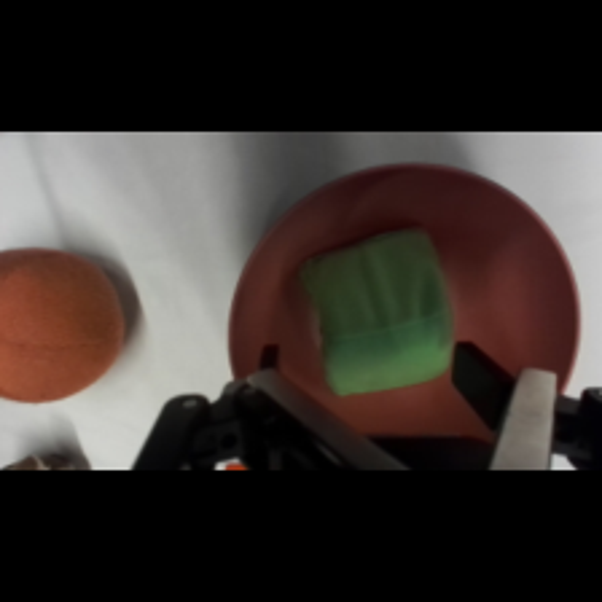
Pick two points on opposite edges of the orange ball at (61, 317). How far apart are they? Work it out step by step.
Real size ≈ 8.2 cm
Opposite edges: (61, 253), (61, 396)
Size in the image = 396 − 253 = 143 px
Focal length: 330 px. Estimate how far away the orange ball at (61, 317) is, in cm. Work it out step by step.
Depth = focal length × real size ÷ size in the image = 330 × 8.2 ÷ 143 = 18.9 cm
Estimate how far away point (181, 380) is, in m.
0.24
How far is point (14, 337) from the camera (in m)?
0.17
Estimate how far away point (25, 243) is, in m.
0.22
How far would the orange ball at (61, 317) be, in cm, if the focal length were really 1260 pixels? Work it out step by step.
Depth = focal length × real size ÷ size in the image = 1260 × 8.2 ÷ 143 = 72.3 cm
